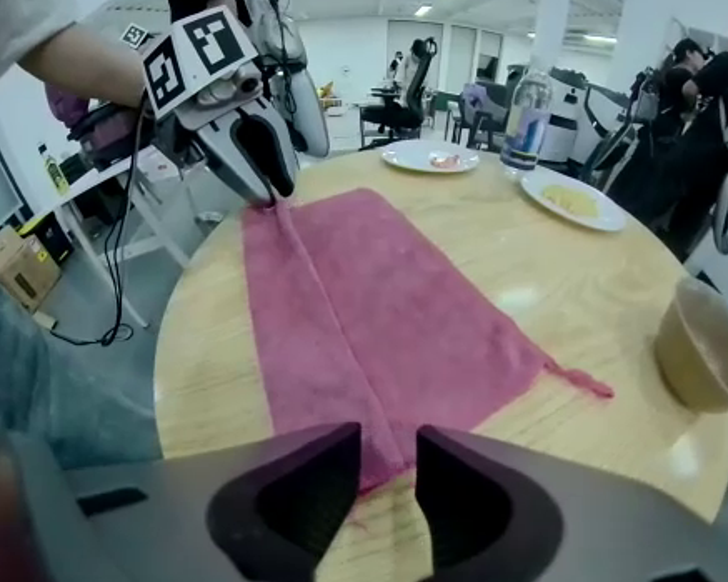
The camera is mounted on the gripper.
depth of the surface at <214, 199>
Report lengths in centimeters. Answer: 210.4
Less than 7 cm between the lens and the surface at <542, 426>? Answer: No.
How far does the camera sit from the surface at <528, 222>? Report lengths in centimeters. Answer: 24.0
